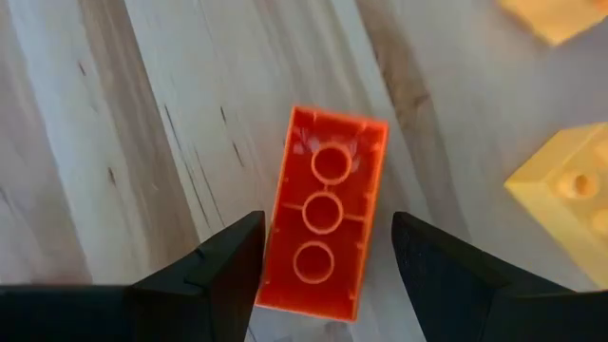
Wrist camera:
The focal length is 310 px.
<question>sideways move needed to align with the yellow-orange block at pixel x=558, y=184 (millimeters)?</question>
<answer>right: 74</answer>
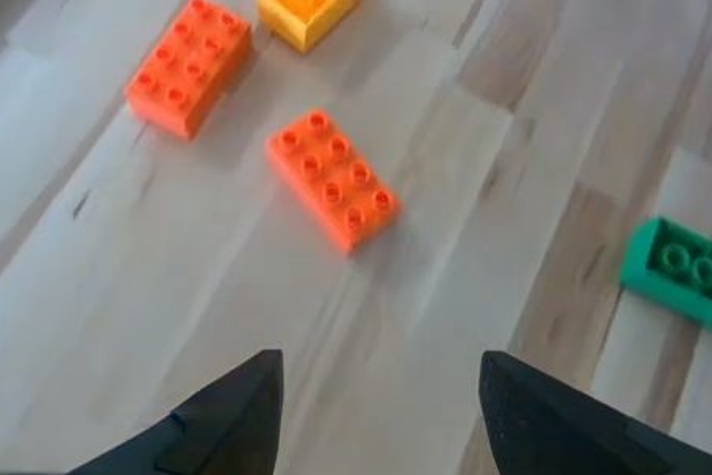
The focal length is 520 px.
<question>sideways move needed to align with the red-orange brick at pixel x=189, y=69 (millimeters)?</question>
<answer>left: 83</answer>
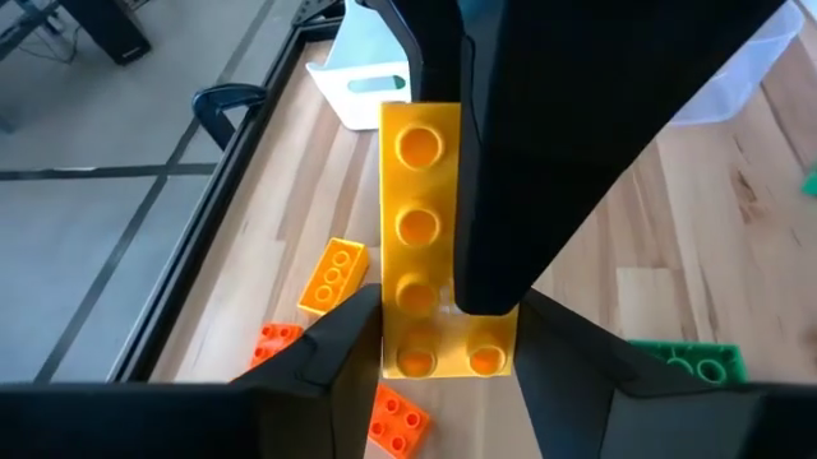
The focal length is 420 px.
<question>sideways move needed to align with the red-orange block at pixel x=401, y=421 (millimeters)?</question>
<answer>left: 17</answer>
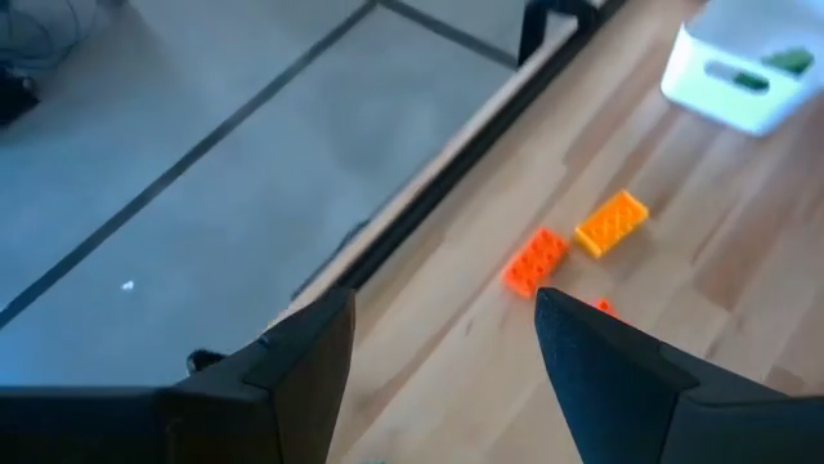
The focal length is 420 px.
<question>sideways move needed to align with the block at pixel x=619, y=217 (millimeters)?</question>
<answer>right: 183</answer>
